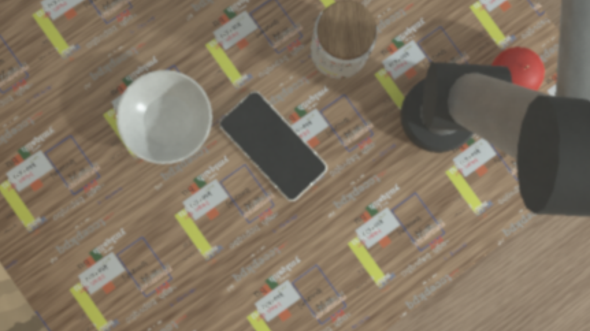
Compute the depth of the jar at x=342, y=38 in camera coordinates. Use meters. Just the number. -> 0.927
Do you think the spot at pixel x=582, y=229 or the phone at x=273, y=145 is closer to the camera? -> phone at x=273, y=145
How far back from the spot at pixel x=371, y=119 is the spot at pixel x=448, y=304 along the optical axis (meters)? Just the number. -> 0.729
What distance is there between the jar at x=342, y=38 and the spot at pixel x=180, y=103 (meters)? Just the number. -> 0.267
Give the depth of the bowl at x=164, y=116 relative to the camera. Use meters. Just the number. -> 1.039
